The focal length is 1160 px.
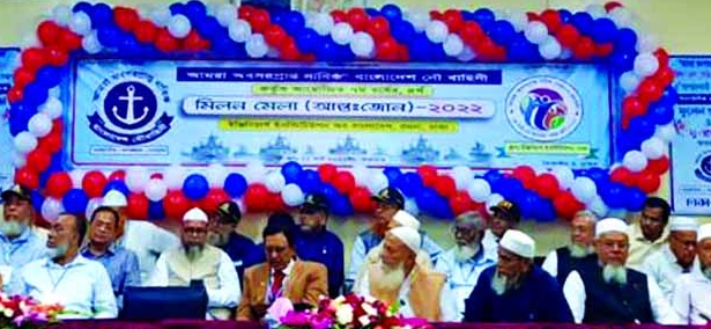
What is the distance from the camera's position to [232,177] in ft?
20.4

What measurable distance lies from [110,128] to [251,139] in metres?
0.79

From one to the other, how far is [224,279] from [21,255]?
108 cm

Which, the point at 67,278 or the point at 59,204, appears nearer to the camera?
the point at 67,278

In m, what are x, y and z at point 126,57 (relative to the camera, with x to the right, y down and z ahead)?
(-1.27, -0.59, 6.52)

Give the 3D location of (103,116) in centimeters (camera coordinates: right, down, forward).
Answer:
(-140, -27, 650)

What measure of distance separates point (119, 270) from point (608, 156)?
273cm

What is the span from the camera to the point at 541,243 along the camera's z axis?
6331mm

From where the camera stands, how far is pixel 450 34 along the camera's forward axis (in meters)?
6.36

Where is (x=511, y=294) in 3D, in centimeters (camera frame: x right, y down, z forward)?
(62, 51, 455)

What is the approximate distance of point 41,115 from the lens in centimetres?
631

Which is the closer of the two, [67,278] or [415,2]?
[67,278]

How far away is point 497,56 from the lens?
6.40 m

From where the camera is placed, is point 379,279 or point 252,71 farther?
point 252,71

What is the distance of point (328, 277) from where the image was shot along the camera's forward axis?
544 cm

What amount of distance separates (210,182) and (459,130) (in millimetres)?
1393

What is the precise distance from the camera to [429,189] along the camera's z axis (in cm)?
623

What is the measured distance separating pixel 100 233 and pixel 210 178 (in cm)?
97

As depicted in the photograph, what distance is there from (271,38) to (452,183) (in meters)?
1.26

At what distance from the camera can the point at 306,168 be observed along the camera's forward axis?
637cm

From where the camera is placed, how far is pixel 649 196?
6.30 metres
